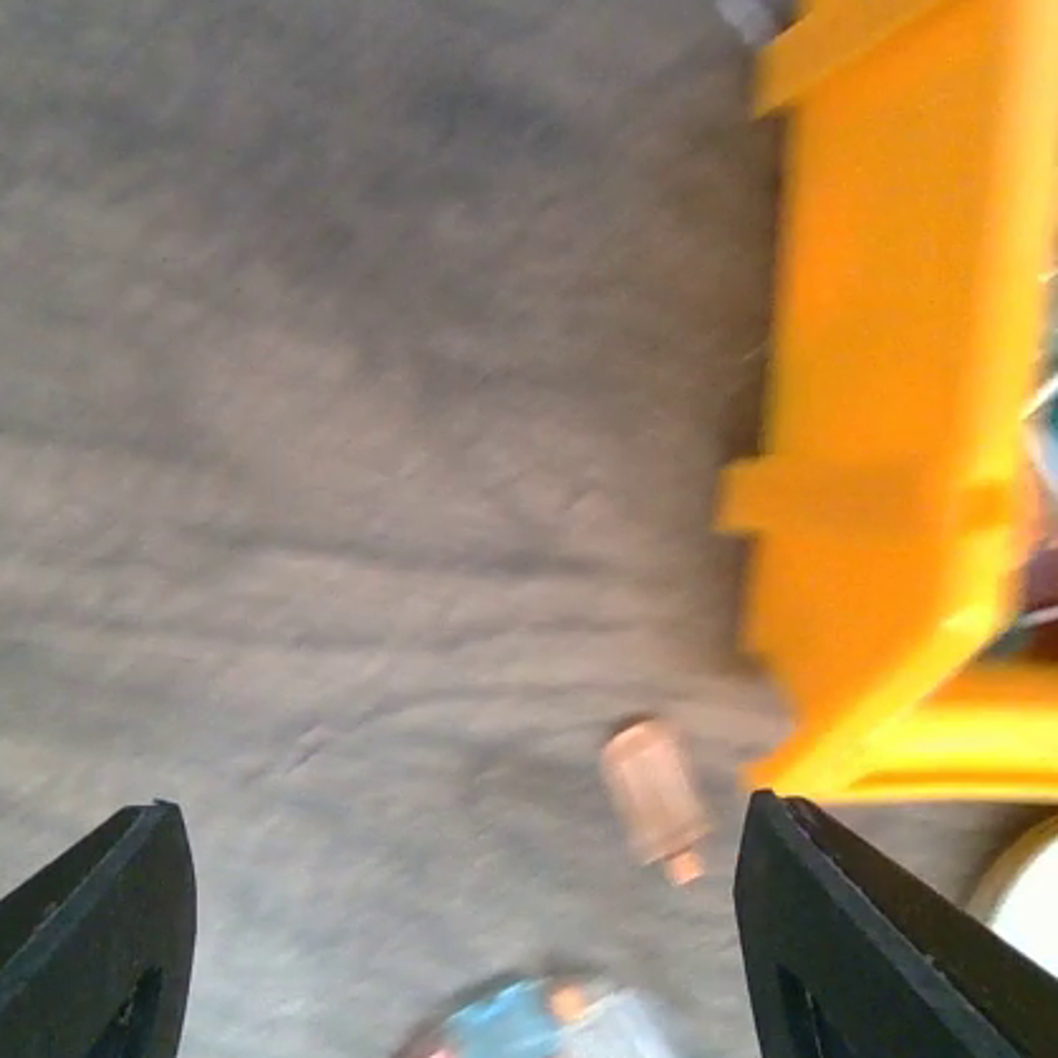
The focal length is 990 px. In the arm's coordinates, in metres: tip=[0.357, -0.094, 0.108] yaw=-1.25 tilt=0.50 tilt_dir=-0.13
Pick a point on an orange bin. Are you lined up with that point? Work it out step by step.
Orange bin: pixel (943, 49)
Spot straight below the gripper: (346, 684)
Gap right in the image: about 0.089 m
Gap up in the image: about 0.107 m
Image right, in the arm's axes = (cos(yaw), sin(yaw)) = (cos(-1.25), sin(-1.25)) = (0.315, -0.949)
Image up, in the arm's axes = (-sin(yaw), cos(yaw)) = (0.949, 0.315)
Move = gap right * image right + gap up * image up = 0.089 * (0.315, -0.949) + 0.107 * (0.949, 0.315) = (0.130, -0.051) m
Goal = tip + move = (0.357, -0.094) + (0.130, -0.051) = (0.487, -0.145) m
Length of the move = sqrt(0.130^2 + (-0.051)^2) = 0.140 m
Lined up (within 0.02 m)? 0.140 >= 0.02, so no
